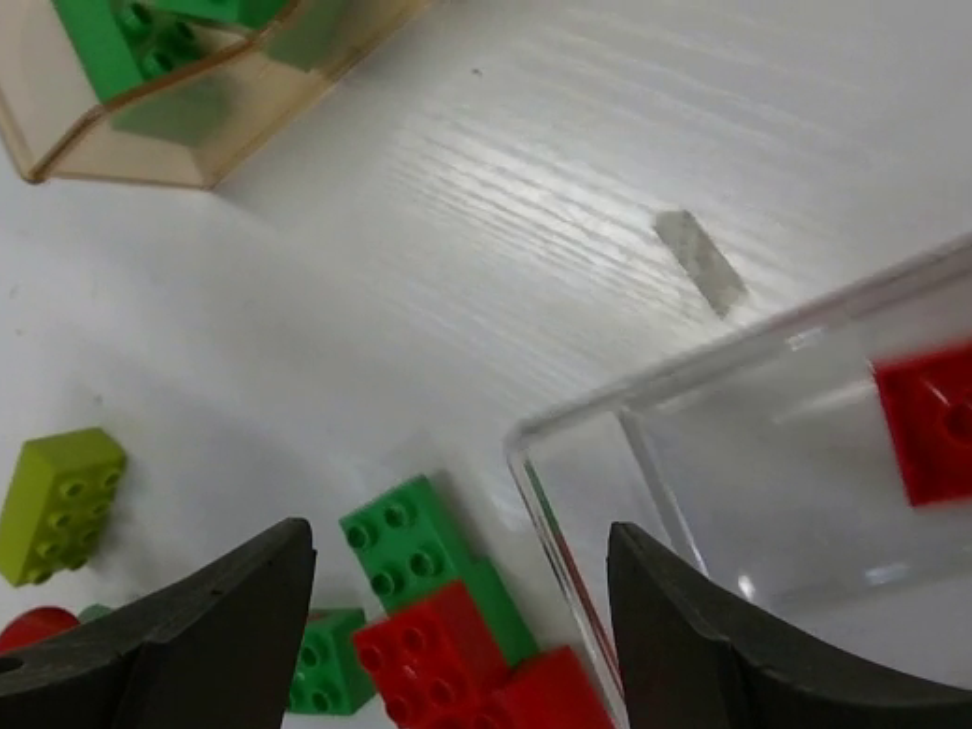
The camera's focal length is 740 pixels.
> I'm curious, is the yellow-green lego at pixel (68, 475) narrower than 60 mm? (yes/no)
Yes.
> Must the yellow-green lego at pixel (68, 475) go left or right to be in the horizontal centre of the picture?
Right.
